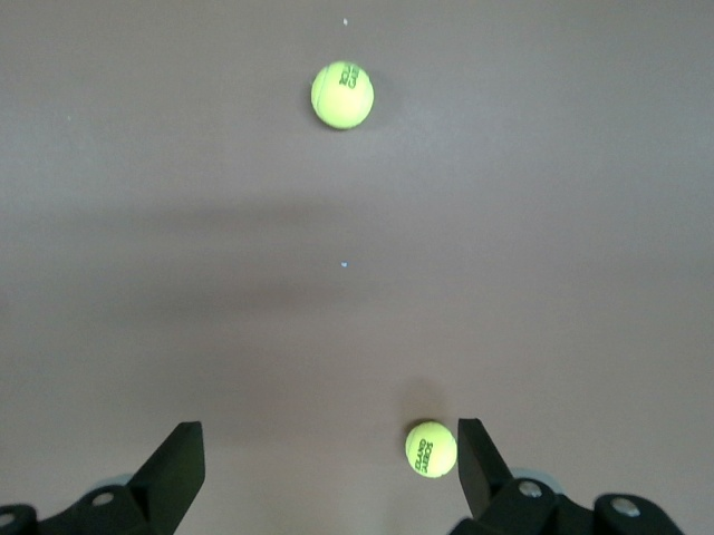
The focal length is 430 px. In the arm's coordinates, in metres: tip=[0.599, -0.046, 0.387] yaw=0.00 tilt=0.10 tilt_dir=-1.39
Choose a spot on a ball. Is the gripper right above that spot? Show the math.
Ball: pixel (343, 94)
Where the gripper would land: (342, 251)
Error right in the picture ~ 0.005 m
Error up in the picture ~ 0.178 m
Picture right, in the arm's axes = (cos(yaw), sin(yaw)) = (cos(0.00), sin(0.00)) = (1.000, 0.000)
Picture up, in the arm's axes = (-sin(yaw), cos(yaw)) = (0.000, 1.000)
Move = error right * picture right + error up * picture up = 0.005 * (1.000, 0.000) + 0.178 * (0.000, 1.000) = (0.005, 0.178) m
Target = tip + move = (0.599, -0.046) + (0.005, 0.178) = (0.604, 0.132) m
Distance to move = sqrt(0.005**2 + 0.178**2) = 0.178 m
Lined up (within 0.02 m)? 0.178 >= 0.02, so no
